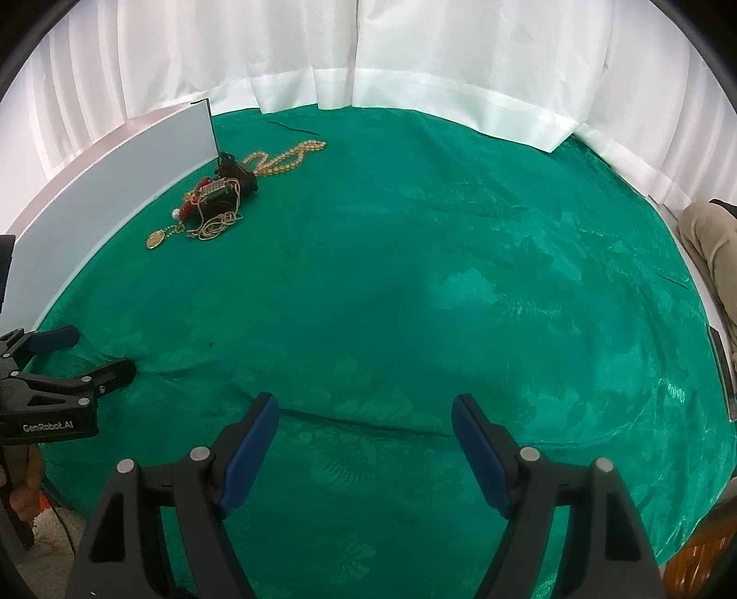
Depth to point x=328, y=337, please.
Answer: It's roughly 159 millimeters from the lens.
How much more depth does point x=389, y=174 have than point x=265, y=433?
Answer: Point x=389, y=174 is farther by 178 millimeters.
Point x=361, y=520 is how far from the camera?
Answer: That's 105 millimeters.
Point x=433, y=121 and point x=444, y=243: which one is nearer to the camera?
Answer: Should be point x=444, y=243.
What's the as-the-crow-flies distance from point x=389, y=174 to point x=433, y=121?
Answer: My estimate is 241 millimeters.
Say whether point x=432, y=206 is located less than 120 millimeters from the camera that shot this. Reply YES or NO.
Answer: NO
What's the as-the-crow-flies distance from point x=361, y=520 to point x=328, y=337?
Answer: approx 99 millimeters
